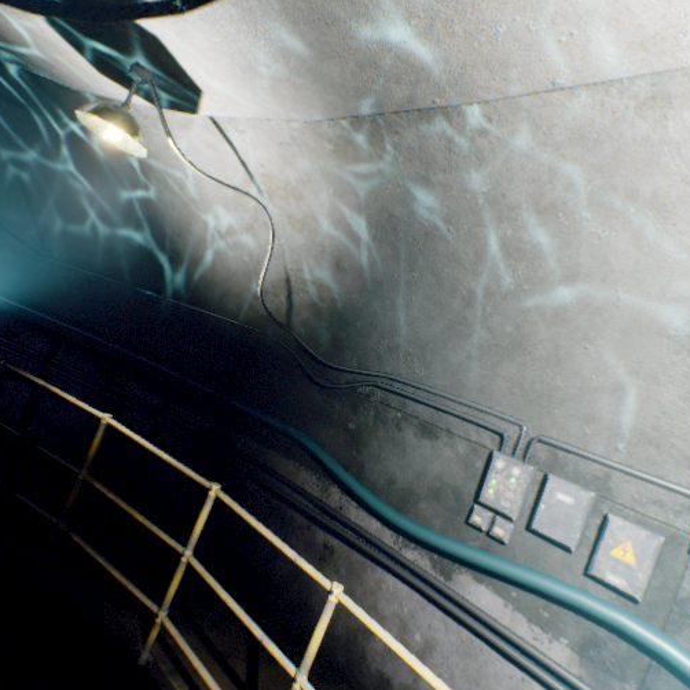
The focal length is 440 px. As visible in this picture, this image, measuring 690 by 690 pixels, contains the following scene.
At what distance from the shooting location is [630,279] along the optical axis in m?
2.42

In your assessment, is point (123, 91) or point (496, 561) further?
point (123, 91)

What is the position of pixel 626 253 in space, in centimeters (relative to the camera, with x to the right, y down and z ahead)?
(149, -48, 236)

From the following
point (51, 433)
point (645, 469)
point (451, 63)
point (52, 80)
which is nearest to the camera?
point (451, 63)

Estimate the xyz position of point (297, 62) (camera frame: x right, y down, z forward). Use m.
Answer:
(-0.25, -1.48, 2.42)

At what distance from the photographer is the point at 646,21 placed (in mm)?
1500

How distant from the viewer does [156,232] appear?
16.9 feet

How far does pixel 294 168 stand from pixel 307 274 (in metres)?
0.99

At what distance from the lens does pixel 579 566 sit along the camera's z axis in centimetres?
277

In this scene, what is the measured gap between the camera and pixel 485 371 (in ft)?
10.9

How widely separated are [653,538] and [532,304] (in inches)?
60.7

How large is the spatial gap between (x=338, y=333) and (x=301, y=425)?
1.03 meters

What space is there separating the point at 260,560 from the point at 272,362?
203 centimetres

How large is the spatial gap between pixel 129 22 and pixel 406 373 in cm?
302

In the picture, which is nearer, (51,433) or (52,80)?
(52,80)

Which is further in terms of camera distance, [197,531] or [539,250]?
[197,531]

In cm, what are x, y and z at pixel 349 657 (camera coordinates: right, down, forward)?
(4, 265, 356)

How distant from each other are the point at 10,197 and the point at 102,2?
3.69m

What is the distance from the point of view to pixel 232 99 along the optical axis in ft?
10.1

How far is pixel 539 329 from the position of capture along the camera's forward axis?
2940 millimetres

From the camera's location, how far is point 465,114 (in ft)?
7.86

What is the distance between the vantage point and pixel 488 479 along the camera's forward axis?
315 cm

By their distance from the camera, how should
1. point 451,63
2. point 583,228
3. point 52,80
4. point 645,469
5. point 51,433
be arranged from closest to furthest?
point 451,63
point 583,228
point 645,469
point 52,80
point 51,433
